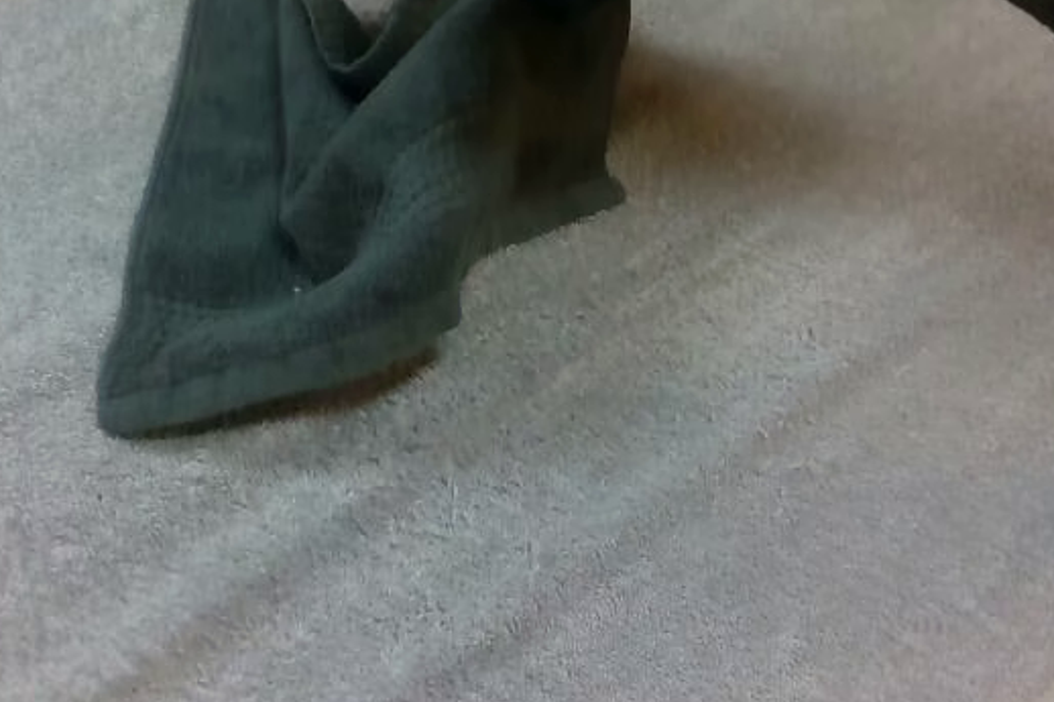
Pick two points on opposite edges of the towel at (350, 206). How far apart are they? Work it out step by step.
True span ≈ 15.8 cm
Endpoints: (149, 178), (538, 233)
Apparent span = √((538 - 149)² + (233 - 178)²) = 393 px
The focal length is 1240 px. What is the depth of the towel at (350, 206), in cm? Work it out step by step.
Distance from the camera = focal length × true span / apparent span = 1240 × 15.8 / 393 = 49.9 cm
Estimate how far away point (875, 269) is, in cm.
53.2
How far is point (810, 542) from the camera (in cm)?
44.8
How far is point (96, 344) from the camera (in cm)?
45.1
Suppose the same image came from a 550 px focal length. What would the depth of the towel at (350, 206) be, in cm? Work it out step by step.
Distance from the camera = focal length × true span / apparent span = 550 × 15.8 / 393 = 22.1 cm
